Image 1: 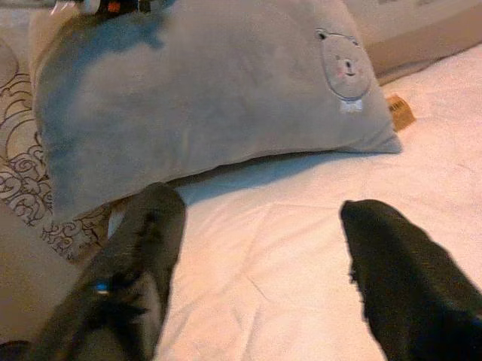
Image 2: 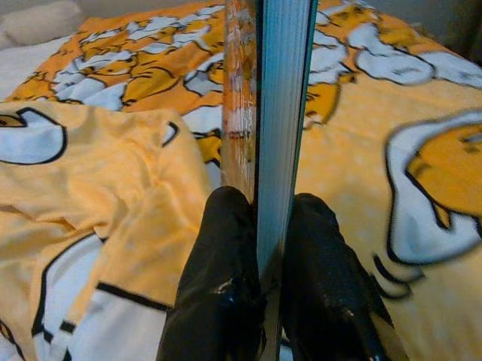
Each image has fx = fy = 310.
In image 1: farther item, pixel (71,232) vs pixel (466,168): Pixel (71,232).
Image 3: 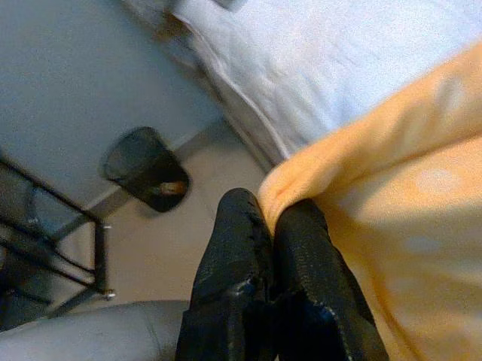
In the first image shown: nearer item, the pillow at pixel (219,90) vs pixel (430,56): The pillow at pixel (219,90).
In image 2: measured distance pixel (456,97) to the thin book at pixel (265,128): 43.3cm.
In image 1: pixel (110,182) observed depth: 32.8cm.
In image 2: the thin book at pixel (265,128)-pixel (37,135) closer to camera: The thin book at pixel (265,128).
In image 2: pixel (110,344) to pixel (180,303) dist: 19.3cm.
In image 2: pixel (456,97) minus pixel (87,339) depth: 17.6cm.
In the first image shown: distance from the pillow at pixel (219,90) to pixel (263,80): 4.7cm.
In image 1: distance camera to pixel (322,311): 22.9cm.
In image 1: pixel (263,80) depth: 31.9cm.
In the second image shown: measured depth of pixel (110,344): 21.3cm.
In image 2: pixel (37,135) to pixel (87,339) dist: 28.6cm.
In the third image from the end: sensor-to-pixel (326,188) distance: 34.5cm.
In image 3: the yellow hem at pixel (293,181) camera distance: 8.1cm.
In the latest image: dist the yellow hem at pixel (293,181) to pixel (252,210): 1.5cm.
